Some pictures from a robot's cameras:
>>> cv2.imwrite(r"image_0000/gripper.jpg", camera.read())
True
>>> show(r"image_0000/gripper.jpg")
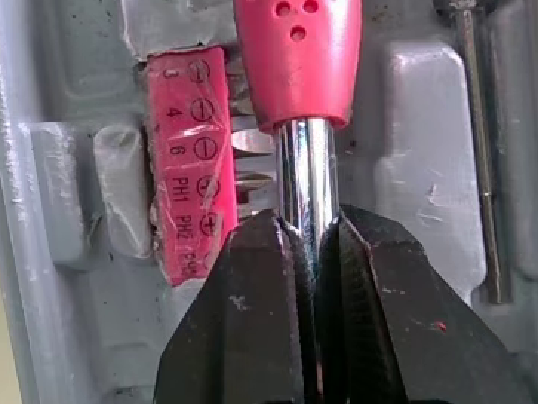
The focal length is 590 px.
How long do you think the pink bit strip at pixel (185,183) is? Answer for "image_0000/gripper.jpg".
Around 1.8 in, longest side.
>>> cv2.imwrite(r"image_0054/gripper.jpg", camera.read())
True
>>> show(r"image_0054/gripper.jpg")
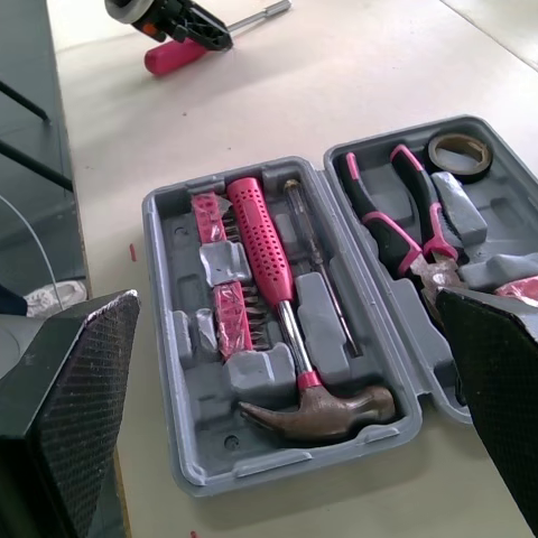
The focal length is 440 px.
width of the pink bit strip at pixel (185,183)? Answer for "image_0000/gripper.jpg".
I'd put it at 0.6 in.
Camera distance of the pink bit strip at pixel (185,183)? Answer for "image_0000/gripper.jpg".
The pink bit strip at pixel (185,183) sits about 4.7 in away.
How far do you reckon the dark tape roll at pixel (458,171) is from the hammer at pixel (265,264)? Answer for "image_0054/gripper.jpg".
5.9 in
